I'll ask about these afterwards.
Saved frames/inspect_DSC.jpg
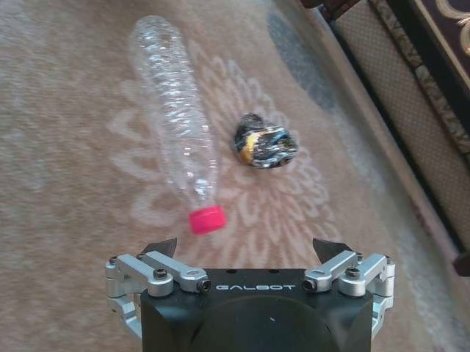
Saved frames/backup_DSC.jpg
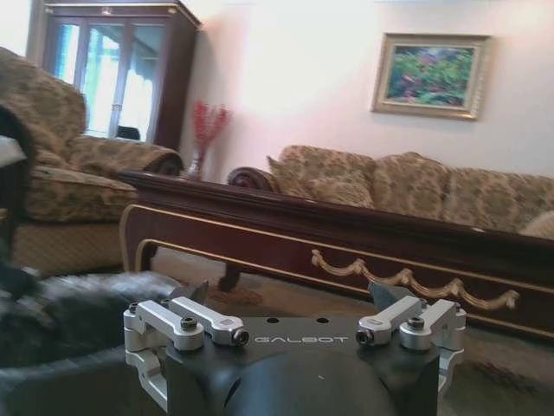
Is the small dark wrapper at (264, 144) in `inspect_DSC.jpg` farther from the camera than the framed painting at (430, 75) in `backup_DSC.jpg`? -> no
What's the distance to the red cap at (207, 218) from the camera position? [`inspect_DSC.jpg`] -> approx. 24.4 cm
